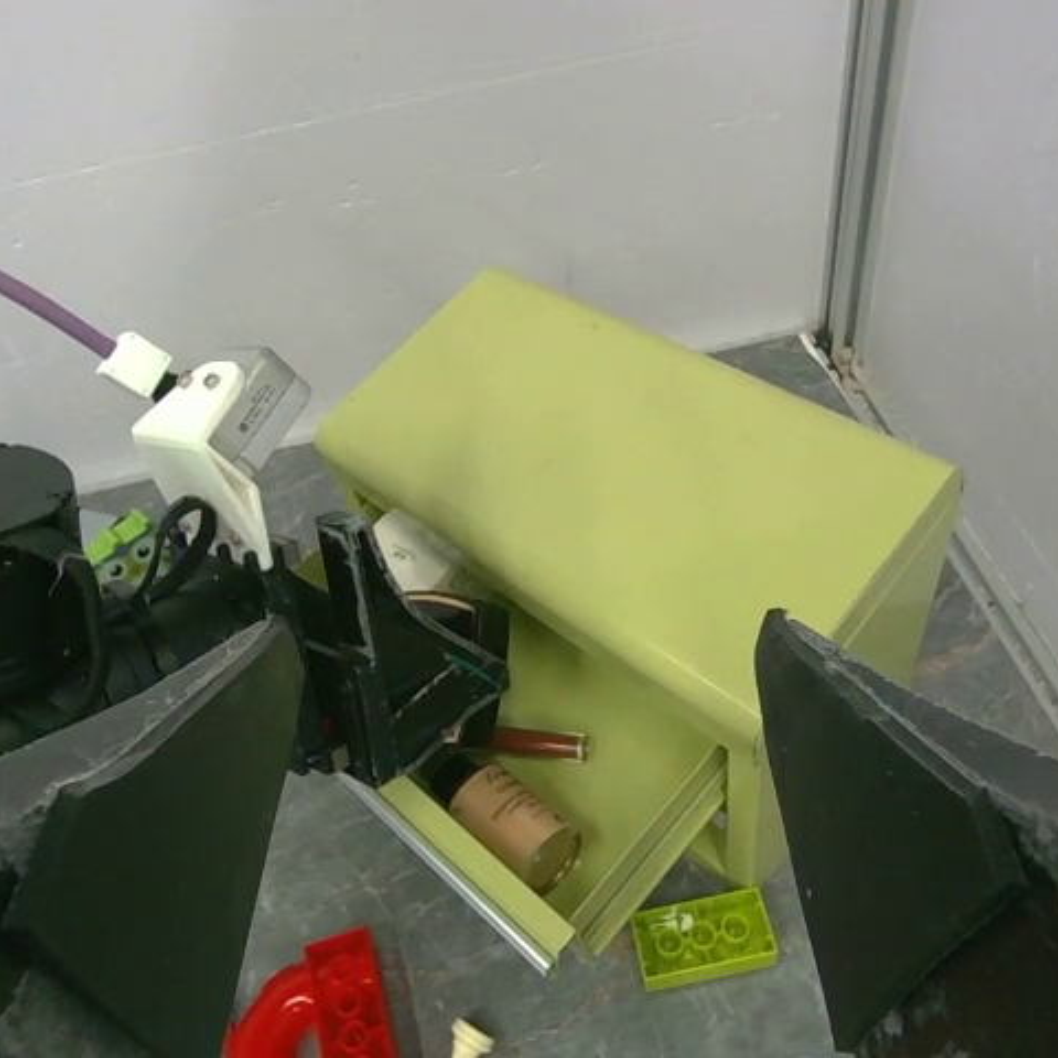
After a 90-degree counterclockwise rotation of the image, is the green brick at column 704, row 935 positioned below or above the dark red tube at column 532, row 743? above
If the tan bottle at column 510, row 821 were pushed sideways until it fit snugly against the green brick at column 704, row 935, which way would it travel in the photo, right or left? right
